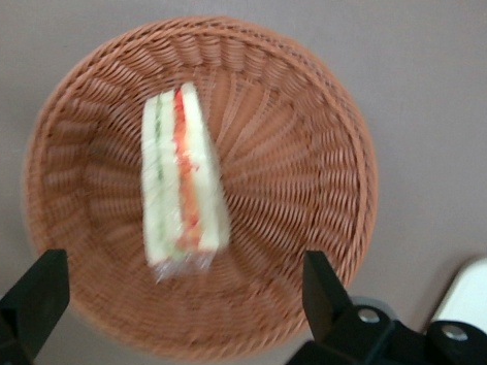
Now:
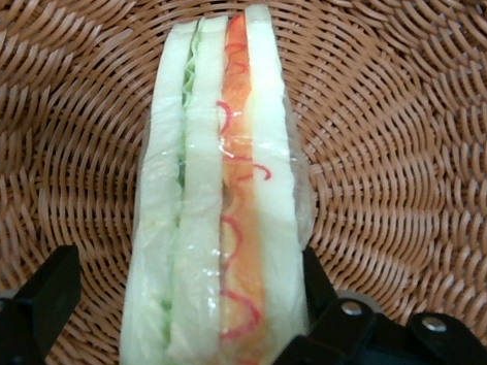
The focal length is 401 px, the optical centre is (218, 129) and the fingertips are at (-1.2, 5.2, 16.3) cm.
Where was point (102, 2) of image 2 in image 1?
[108, 94]
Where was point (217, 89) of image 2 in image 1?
[171, 132]
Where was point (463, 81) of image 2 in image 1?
[306, 103]
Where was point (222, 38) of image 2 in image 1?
[172, 104]
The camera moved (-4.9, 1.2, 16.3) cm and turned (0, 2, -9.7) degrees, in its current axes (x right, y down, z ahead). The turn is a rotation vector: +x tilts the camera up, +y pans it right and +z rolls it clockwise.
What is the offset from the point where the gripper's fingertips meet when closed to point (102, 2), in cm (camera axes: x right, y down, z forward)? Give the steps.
Match in image 1: (108, 94)
Lens distortion: small
With the camera's turn undone = (108, 94) rotated by (0, -2, 9.7) degrees = (100, 74)
Parallax in y = 74 − 2 = 72 px
Pixels from centre = 74 − 129 = -55 px
Depth = (focal length × move down − pixels from centre × move ahead) / parallax = (401 × 1.2 − (-55) × 16.3) / 72 = (481.2 − (-896.5)) / 72 = 1377.7 / 72 = 19.1 cm
Right of the camera = (x − centre x) × depth / focal length = (102 − 218) × 19.1 / 401 = -5.5 cm
Down from the camera = (y − centre y) × depth / focal length = (2 − 129) × 19.1 / 401 = -6.0 cm
Offset = (right, down, depth) − fingertips = (-5.5, -6.0, 19.1) − (-1.2, 5.2, 16.3) = (-4.3, -11.2, 2.8) cm
Would closing now pinch that exact spot? no
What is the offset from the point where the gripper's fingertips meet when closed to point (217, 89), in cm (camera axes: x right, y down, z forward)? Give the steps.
Match in image 1: (171, 132)
Lens distortion: small
With the camera's turn undone = (171, 132) rotated by (0, -2, 9.7) degrees = (157, 123)
Parallax in x = 157 − 217 = -60 px
Pixels from centre = 157 − 218 = -61 px
Depth = (focal length × move right − pixels from centre × move ahead) / parallax = (401 × (-4.9) − (-61) × 16.3) / (-60) = (-1964.9 − (-994.3)) / (-60) = -970.6 / (-60) = 16.2 cm
Right of the camera = (x − centre x) × depth / focal length = (217 − 218) × 16.2 / 401 = 0.0 cm
Down from the camera = (y − centre y) × depth / focal length = (89 − 129) × 16.2 / 401 = -1.6 cm
Offset = (right, down, depth) − fingertips = (0.0, -1.6, 16.2) − (-1.2, 5.2, 16.3) = (1.2, -6.8, -0.1) cm
Would closing now pinch that exact spot? no
